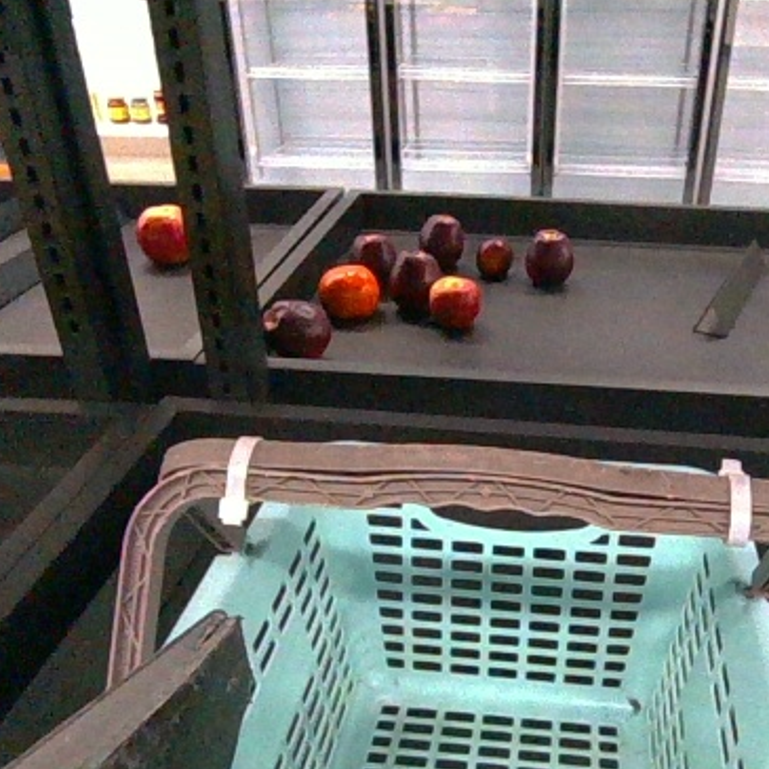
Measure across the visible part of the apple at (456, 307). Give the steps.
Physical span ≈ 7.4 cm
Edges: (456, 277), (456, 329)
Apparent span = 329 − 277 = 52 px
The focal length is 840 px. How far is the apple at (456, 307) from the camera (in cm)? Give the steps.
Depth = focal length × physical span / apparent span = 840 × 7.4 / 52 = 119.5 cm
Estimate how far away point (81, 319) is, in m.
0.829
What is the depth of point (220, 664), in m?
0.091
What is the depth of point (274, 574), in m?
0.464
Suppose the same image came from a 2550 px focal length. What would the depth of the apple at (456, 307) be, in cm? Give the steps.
Depth = focal length × physical span / apparent span = 2550 × 7.4 / 52 = 362.9 cm
